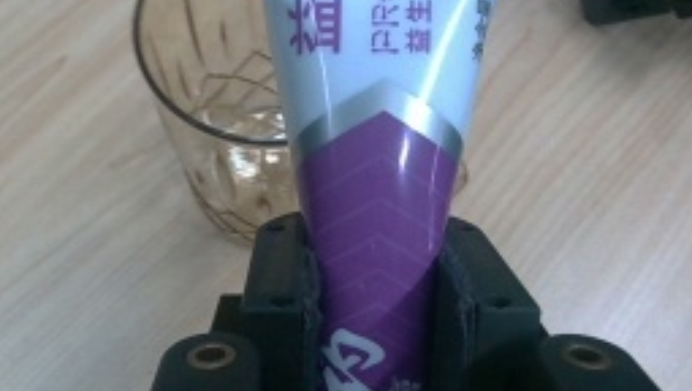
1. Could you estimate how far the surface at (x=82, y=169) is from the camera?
Roughly 25.2 centimetres.
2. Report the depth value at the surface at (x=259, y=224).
21.2 centimetres, roughly.
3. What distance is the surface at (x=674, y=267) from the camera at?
That's 26.1 centimetres.
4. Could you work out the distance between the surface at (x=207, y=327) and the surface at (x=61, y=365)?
Looks like 5.9 centimetres.
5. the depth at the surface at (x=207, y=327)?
Roughly 23.0 centimetres.
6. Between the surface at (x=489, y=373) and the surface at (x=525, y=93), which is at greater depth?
The surface at (x=525, y=93) is farther.
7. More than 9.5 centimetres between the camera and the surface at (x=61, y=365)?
Yes
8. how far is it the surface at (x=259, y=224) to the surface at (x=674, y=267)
About 18.1 centimetres apart.
